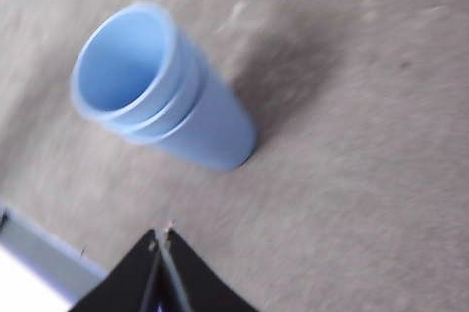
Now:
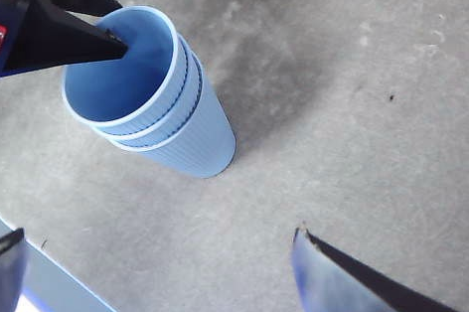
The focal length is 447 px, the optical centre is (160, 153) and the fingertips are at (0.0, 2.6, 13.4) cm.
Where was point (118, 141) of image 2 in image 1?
[133, 132]
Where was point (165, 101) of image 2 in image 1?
[169, 85]
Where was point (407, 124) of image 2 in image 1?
[426, 87]
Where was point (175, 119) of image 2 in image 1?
[183, 103]
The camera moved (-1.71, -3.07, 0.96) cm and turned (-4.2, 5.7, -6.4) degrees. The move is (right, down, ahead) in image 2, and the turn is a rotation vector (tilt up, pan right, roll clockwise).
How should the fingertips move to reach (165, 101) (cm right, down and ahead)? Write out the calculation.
In image 1: (169, 85)
Lens distortion: small
Without the rotation = (169, 85) rotated by (4.2, -5.7, 6.4) degrees = (134, 50)
Disparity in y = 50 - 101 = -51 px
Pixels from centre = 50 - 153 = -103 px
Depth = (focal length · move down - pixels from centre · move ahead) / disparity = (447 · (-3.07) - (-103) · 0.96) / (-51) = (-1372.29 - (-98.88)) / (-51) = -1273.41 / (-51) = 25.0 cm
Right of the camera = (x - centre x) · depth / focal length = (165 - 160) · 25.0 / 447 = 0.3 cm
Down from the camera = (y - centre y) · depth / focal length = (101 - 153) · 25.0 / 447 = -2.9 cm
Offset = (right, down, depth) - fingertips = (0.3, -2.9, 25.0) - (0.0, 2.6, 13.4) = (0.3, -5.5, 11.6) cm
Between the fingers? no
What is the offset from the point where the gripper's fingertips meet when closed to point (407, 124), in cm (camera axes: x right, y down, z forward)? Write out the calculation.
In image 1: (426, 87)
Lens distortion: small
Without the rotation = (426, 87) rotated by (4.2, -5.7, 6.4) degrees = (379, 84)
Disparity in y = 84 - 124 = -40 px
Pixels from centre = 84 - 153 = -69 px
Depth = (focal length · move down - pixels from centre · move ahead) / disparity = (447 · (-3.07) - (-69) · 0.96) / (-40) = (-1372.29 - (-66.24)) / (-40) = -1306.05 / (-40) = 32.7 cm
Right of the camera ≈ 17.9 cm
Down from the camera ≈ -2.1 cm
Offset = (right, down, depth) - fingertips = (17.9, -2.1, 32.7) - (0.0, 2.6, 13.4) = (17.9, -4.7, 19.3) cm
Between the fingers? no
